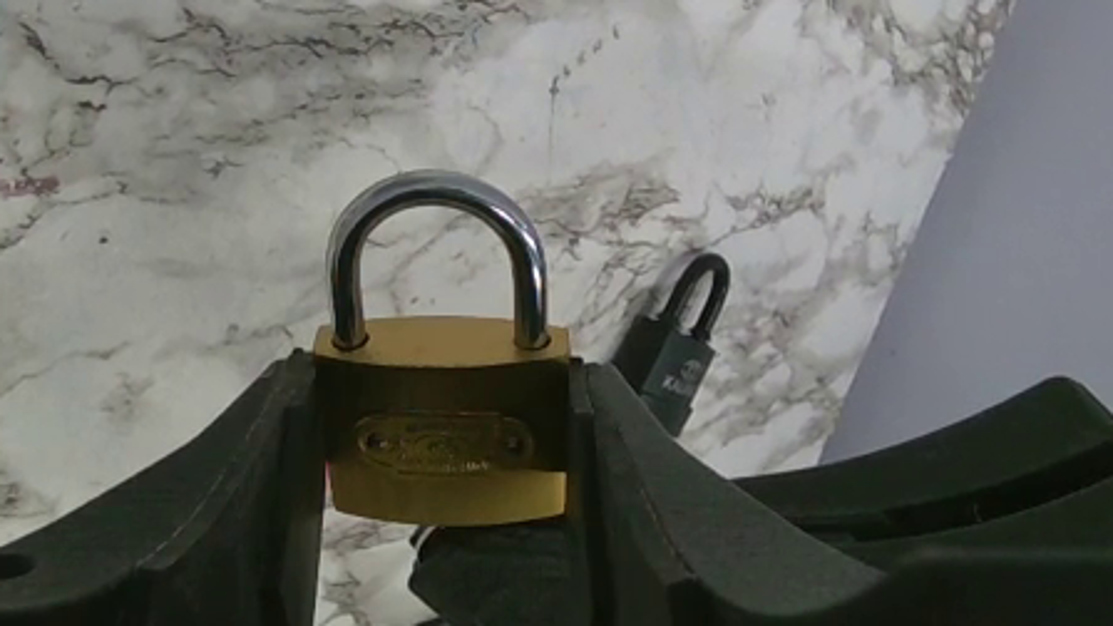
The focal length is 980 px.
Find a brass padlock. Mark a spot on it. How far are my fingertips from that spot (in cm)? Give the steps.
Where the fingertips would meet: at (448, 384), depth: about 14.9 cm
Brass padlock: at (443, 408), depth: about 13.4 cm
Forward = object depth - fingertip depth = 13.4 - 14.9 = -1.5 cm
Right of the fingertips: about 0.0 cm
Down from the fingertips: about 0.1 cm
Total distance = sqrt(forward^2 + right^2 + down^2) = sqrt((-1.5)^2 + 0.0^2 + 0.1^2) = 1.5 cm
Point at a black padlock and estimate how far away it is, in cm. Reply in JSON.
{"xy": [664, 358], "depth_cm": 44.6}
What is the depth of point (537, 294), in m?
0.134
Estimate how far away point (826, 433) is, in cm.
69.7
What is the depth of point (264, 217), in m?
0.290
